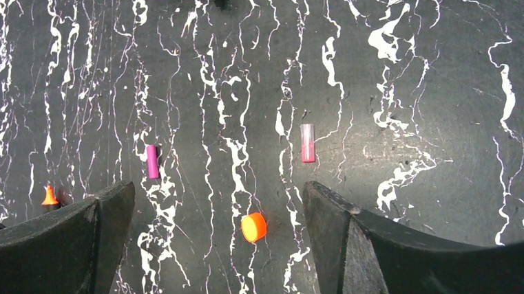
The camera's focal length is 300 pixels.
depth of the magenta cap at column 152, row 161 (cm): 37.6
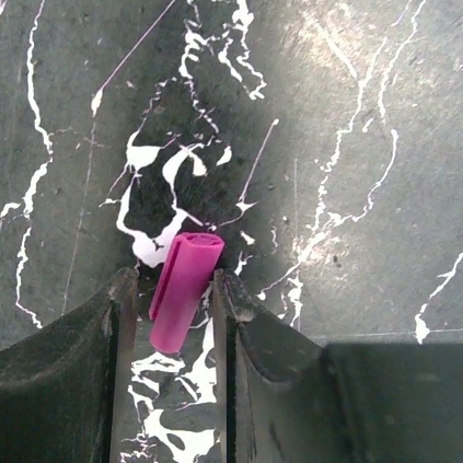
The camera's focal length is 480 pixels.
depth of the magenta pen cap at column 183, row 288 (cm): 14.5
